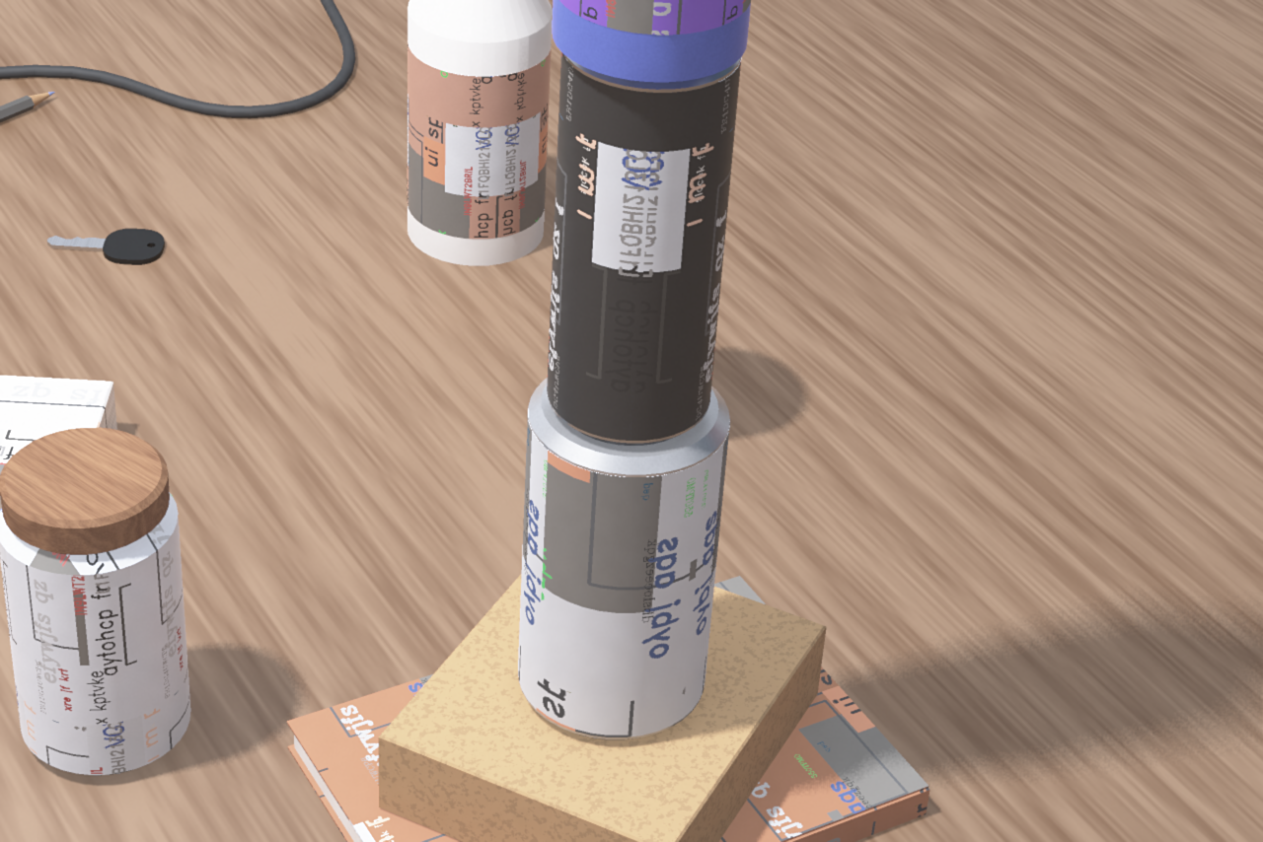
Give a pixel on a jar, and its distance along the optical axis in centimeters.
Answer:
(94,600), 84.5 centimeters

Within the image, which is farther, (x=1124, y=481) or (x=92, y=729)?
(x=1124, y=481)

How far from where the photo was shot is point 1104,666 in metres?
0.979

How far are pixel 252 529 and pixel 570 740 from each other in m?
0.220

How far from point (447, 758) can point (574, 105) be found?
0.797 ft

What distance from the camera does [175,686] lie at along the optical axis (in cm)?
89.2

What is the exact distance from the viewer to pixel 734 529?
1036mm

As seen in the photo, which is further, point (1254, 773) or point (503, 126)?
point (503, 126)

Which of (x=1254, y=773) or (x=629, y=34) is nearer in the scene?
(x=629, y=34)

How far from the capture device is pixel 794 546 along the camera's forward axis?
103.0 cm

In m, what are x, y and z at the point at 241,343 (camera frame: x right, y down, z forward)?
(-0.176, -0.035, 1.127)

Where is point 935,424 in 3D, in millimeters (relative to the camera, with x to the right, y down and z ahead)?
(135, 2, 1106)

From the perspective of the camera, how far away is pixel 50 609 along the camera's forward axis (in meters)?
0.848

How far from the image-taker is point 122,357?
1113mm

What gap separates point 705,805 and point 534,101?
425 mm

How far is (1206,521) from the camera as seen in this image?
105.9 centimetres

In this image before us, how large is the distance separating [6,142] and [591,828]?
0.595 meters

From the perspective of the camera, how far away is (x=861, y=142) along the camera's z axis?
4.294ft
